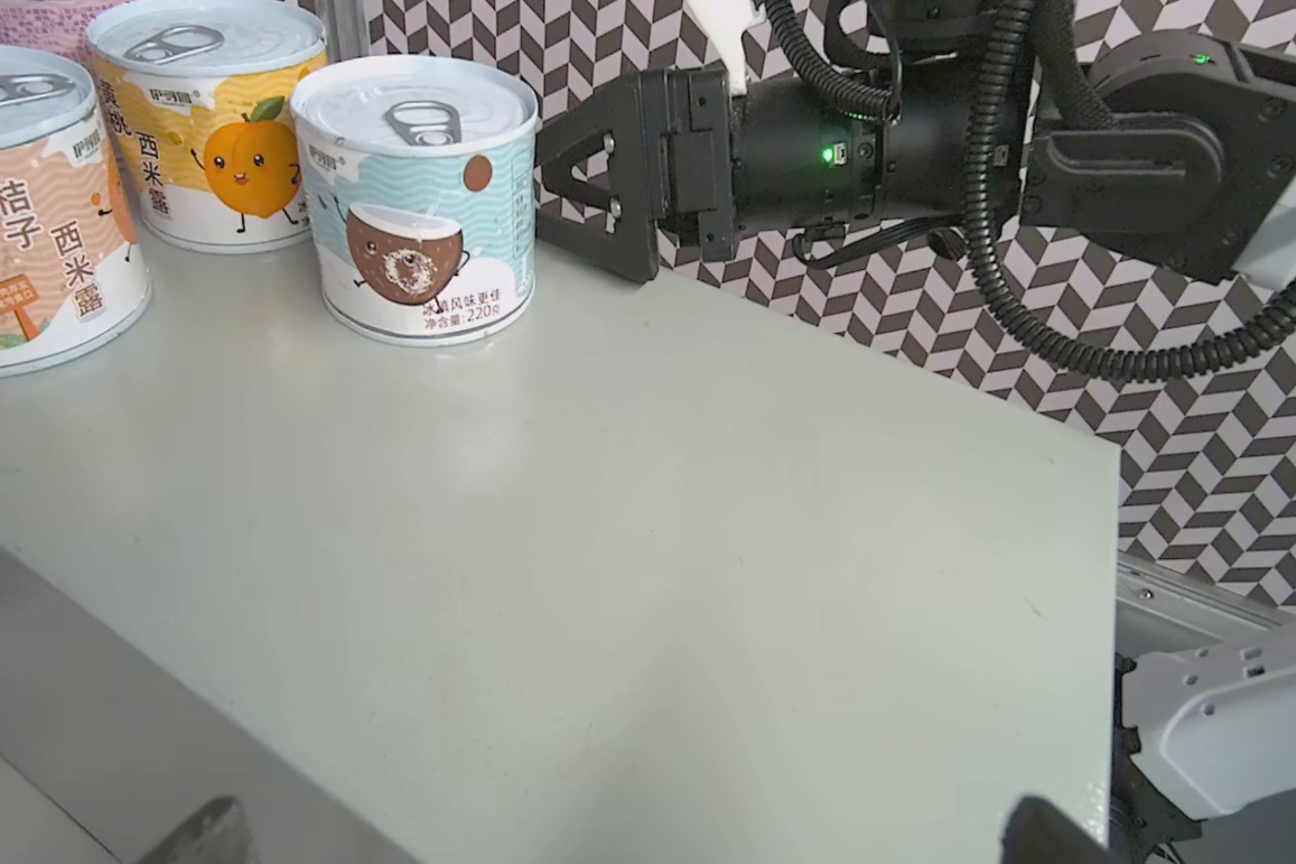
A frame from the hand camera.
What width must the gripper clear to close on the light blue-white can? ~6.9 centimetres.
